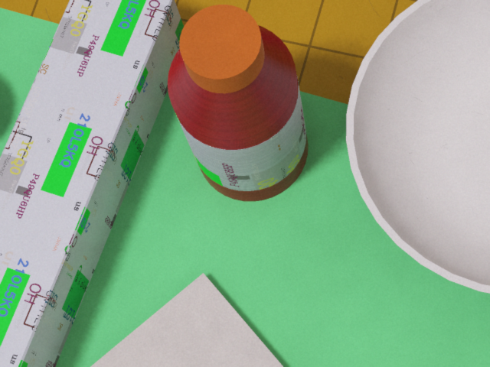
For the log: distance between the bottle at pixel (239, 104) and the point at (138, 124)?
It comes to 9.0 cm.
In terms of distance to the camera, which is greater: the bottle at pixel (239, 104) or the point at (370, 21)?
It's the point at (370, 21).
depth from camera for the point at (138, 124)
The point at (138, 124) sits about 50.8 cm away.
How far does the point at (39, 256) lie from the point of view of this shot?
47.0 cm from the camera.
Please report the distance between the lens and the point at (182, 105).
I'd estimate 44.1 cm.
